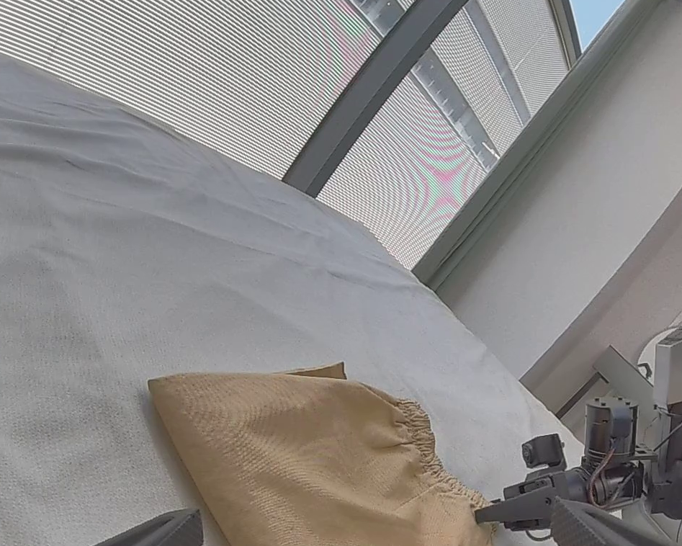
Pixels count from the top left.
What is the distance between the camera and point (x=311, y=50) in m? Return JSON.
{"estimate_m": 1.28}

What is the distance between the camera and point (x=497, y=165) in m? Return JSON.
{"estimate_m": 2.01}

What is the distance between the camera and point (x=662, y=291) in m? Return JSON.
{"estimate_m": 1.99}

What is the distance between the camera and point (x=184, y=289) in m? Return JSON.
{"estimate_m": 0.38}

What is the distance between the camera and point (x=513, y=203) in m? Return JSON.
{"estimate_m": 2.05}

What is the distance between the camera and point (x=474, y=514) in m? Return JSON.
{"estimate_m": 0.27}

